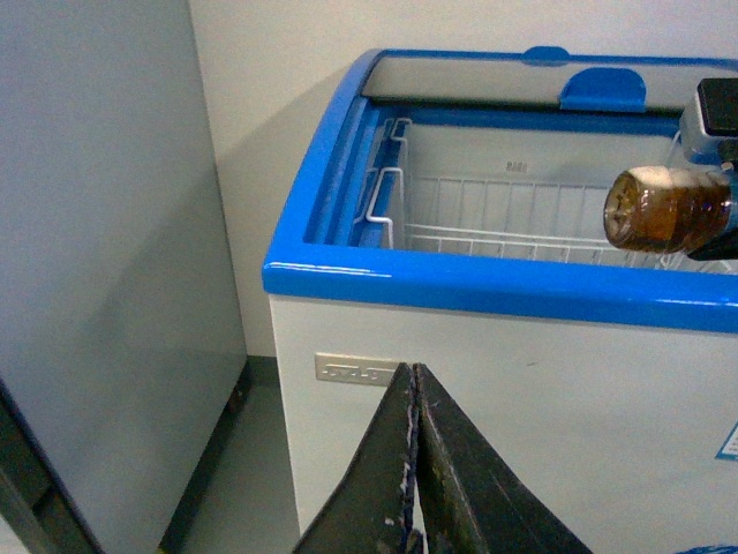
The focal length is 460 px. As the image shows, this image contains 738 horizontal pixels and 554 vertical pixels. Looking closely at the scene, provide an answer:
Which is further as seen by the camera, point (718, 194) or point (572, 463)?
point (572, 463)

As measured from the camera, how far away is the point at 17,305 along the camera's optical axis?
1.519ft

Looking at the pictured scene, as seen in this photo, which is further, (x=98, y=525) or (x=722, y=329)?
(x=98, y=525)

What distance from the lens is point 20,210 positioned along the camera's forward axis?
1.507 ft

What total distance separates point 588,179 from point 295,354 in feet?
2.138

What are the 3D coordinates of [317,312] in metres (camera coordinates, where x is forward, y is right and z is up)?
(0.291, -0.032, -0.018)

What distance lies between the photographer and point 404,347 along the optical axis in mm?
297

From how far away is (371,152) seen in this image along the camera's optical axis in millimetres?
466

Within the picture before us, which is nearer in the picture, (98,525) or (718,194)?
(718,194)

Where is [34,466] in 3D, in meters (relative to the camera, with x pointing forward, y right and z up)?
(0.497, -0.364, -0.199)

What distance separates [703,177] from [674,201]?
0.023m

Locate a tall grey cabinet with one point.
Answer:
(105, 231)

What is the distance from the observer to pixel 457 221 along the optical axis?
0.815m

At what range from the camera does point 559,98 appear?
1.529 ft

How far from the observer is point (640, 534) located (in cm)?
37.2

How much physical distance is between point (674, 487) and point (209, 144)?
0.837 meters

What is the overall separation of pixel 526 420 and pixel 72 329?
1.677 ft

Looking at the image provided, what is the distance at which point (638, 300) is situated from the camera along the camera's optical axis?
0.257 metres
